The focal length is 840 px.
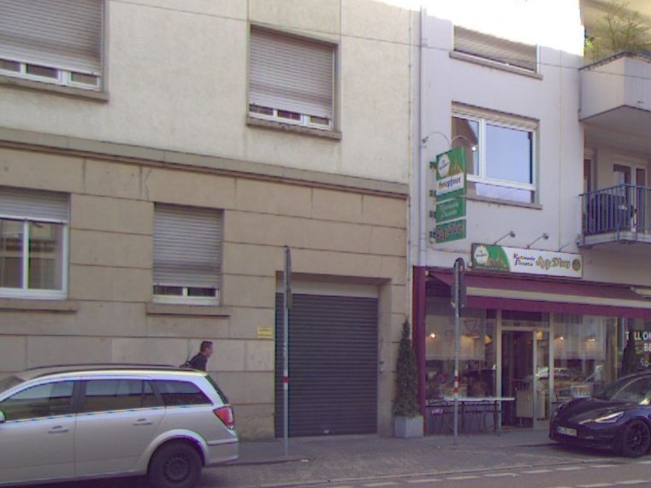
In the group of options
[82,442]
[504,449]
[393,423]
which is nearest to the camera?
[82,442]

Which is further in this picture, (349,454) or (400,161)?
(400,161)

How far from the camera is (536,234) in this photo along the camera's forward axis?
59.7 feet

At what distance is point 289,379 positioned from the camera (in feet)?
51.7

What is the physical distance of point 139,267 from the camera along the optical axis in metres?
14.4

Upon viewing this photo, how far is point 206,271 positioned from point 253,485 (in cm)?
526

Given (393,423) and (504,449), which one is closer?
(504,449)

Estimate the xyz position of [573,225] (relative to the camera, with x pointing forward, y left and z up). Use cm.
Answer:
(1866, -560, 43)

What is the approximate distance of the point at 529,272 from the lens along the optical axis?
18.1 meters

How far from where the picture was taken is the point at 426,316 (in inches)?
697

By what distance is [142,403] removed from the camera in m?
10.4

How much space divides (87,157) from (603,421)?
9493 mm

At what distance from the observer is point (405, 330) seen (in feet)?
54.1

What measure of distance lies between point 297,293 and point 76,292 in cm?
391

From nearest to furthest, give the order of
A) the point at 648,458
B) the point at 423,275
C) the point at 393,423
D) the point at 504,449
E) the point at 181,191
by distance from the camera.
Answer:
1. the point at 648,458
2. the point at 504,449
3. the point at 181,191
4. the point at 393,423
5. the point at 423,275

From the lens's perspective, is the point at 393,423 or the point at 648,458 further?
the point at 393,423

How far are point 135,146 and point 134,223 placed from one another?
3.94ft

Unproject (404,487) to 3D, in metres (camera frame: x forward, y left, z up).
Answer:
(9.85, -0.93, -2.79)

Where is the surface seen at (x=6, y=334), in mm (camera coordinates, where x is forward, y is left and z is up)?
(13479, 4762, -1352)

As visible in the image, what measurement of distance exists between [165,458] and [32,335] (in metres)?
4.24

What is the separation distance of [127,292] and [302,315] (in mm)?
3285

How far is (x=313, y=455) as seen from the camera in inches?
505

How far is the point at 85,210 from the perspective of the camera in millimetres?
14160
